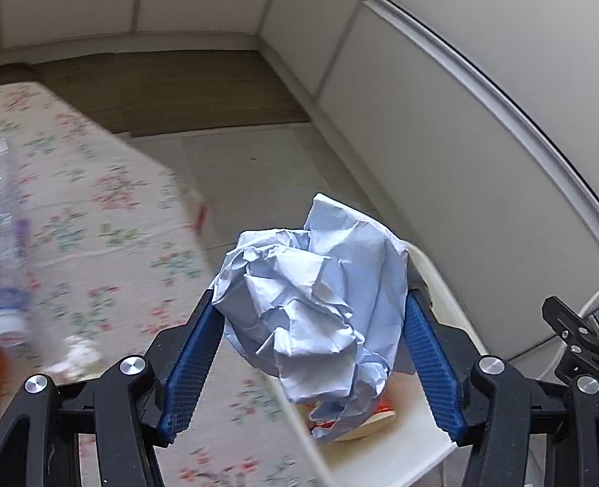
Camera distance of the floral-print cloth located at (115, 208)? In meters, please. ~0.291 m.
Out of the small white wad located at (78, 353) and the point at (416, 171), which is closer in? The small white wad located at (78, 353).
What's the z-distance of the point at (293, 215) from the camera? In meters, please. ~0.712 m.
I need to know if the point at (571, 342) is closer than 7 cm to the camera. No.
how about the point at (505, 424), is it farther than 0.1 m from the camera No.
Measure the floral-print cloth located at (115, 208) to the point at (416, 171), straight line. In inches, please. ~20.6 in.
